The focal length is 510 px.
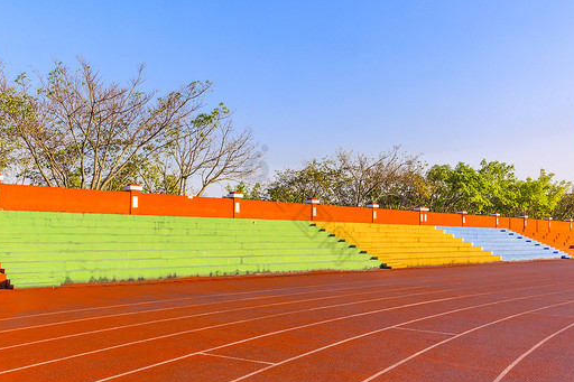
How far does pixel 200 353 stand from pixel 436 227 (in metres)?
29.1

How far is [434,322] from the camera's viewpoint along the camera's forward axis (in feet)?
26.4

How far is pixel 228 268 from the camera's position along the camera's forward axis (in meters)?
16.5

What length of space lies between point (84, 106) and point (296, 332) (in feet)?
80.5

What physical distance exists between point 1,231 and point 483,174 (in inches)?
1861

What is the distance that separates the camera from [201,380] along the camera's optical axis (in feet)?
15.6

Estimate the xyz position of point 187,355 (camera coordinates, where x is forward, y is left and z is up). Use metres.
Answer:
(5.70, 1.11, -1.84)

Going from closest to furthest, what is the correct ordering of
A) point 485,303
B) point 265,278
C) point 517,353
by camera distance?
1. point 517,353
2. point 485,303
3. point 265,278

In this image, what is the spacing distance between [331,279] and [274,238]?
225 inches

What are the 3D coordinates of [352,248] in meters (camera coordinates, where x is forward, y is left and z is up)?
(22.59, -2.92, -2.55)

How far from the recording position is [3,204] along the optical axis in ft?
56.7

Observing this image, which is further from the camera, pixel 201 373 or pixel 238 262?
pixel 238 262

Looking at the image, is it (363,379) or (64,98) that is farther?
(64,98)

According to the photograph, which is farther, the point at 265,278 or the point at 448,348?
the point at 265,278

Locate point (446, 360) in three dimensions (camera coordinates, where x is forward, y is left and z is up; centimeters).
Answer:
(559, -177, -188)

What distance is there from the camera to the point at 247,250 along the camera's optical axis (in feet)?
60.7

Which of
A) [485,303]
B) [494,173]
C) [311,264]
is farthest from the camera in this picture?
[494,173]

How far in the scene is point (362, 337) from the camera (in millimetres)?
6767

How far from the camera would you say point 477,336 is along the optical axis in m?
6.90

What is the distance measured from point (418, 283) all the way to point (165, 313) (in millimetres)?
8285

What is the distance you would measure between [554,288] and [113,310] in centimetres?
1131

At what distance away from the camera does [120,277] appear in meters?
13.9

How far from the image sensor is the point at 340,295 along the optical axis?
38.1ft
